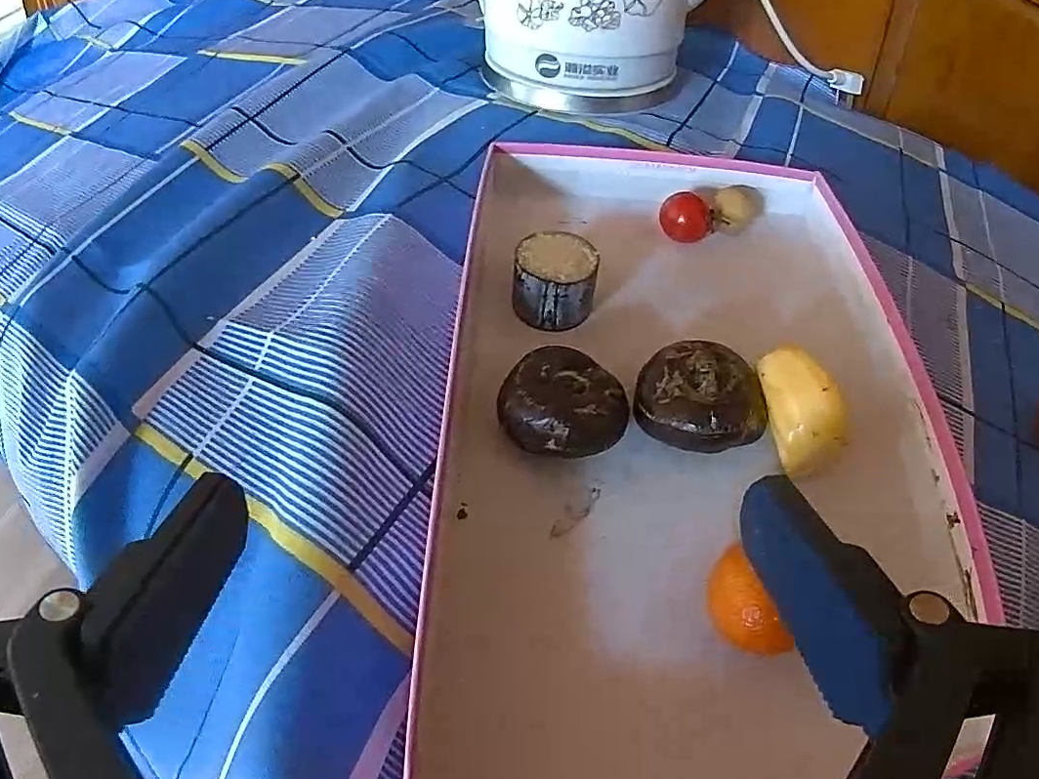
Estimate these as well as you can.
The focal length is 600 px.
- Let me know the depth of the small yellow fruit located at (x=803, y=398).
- It's about 18.7 cm away.
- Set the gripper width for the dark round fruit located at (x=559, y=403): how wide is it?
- I'd say 4.2 cm.
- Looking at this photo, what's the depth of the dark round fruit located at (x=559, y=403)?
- That's 19.3 cm.
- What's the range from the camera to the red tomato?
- Somewhere near 27.8 cm.
